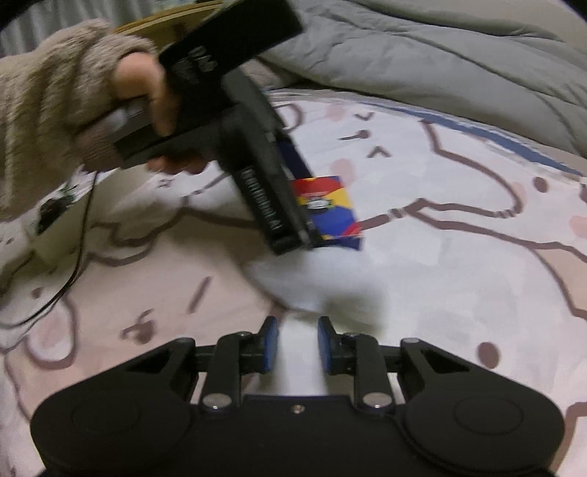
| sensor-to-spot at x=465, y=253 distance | 19.8 centimeters |
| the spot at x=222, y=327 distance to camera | 18.0 centimeters |
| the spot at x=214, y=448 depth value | 4.1 centimeters |
